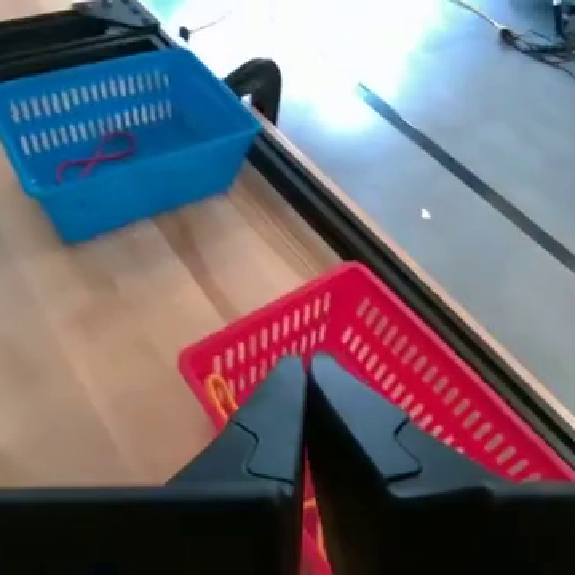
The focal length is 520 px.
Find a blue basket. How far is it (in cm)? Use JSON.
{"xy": [149, 95], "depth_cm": 39.5}
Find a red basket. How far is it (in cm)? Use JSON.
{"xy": [344, 318], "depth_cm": 29.0}
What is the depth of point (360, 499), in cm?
6.7
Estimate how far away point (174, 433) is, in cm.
26.6
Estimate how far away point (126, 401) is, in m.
0.27
